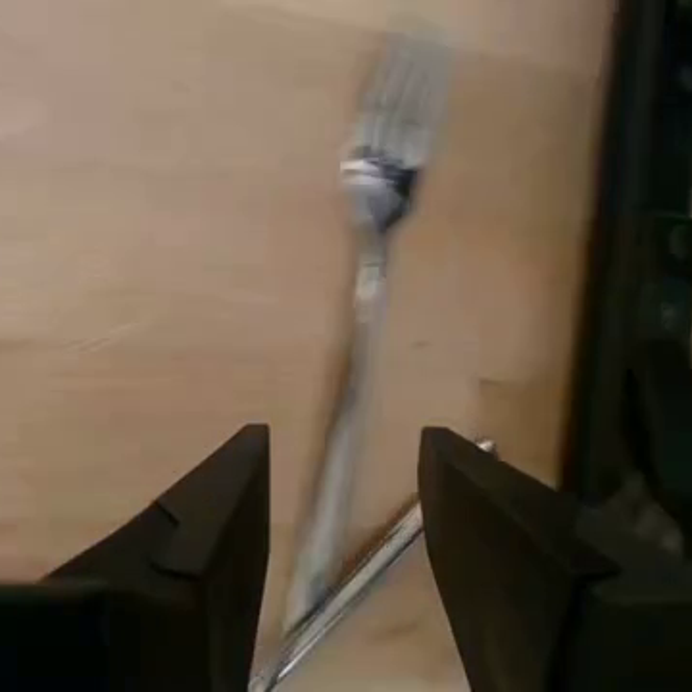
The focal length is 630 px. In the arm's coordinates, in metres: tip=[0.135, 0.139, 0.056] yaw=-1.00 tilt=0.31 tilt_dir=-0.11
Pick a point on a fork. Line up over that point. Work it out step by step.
Fork: pixel (366, 327)
Spot straight below the gripper: (279, 382)
Offset right in the image ≈ 0.026 m
Offset up in the image ≈ 0.016 m
Image right, in the arm's axes = (cos(yaw), sin(yaw)) = (cos(-1.00), sin(-1.00)) = (0.540, -0.841)
Image up, in the arm's axes = (-sin(yaw), cos(yaw)) = (0.841, 0.540)
Move = offset right * image right + offset up * image up = 0.026 * (0.540, -0.841) + 0.016 * (0.841, 0.540) = (0.027, -0.013) m
Target = tip + move = (0.135, 0.139) + (0.027, -0.013) = (0.162, 0.126) m
Distance to move = sqrt(0.027^2 + (-0.013)^2) = 0.030 m
Lined up to begin with (within 0.02 m)? 0.030 >= 0.02, so no
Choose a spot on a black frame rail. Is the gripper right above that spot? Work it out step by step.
Black frame rail: pixel (660, 289)
Spot straight below the gripper: (279, 382)
Offset right in the image ≈ 0.120 m
Offset up in the image ≈ 0.028 m
Image right, in the arm's axes = (cos(yaw), sin(yaw)) = (cos(-1.00), sin(-1.00)) = (0.540, -0.841)
Image up, in the arm's axes = (-sin(yaw), cos(yaw)) = (0.841, 0.540)
Move = offset right * image right + offset up * image up = 0.120 * (0.540, -0.841) + 0.028 * (0.841, 0.540) = (0.088, -0.086) m
Target = tip + move = (0.135, 0.139) + (0.088, -0.086) = (0.223, 0.053) m
Distance to move = sqrt(0.088^2 + (-0.086)^2) = 0.123 m
Lined up (within 0.02 m)? 0.123 >= 0.02, so no
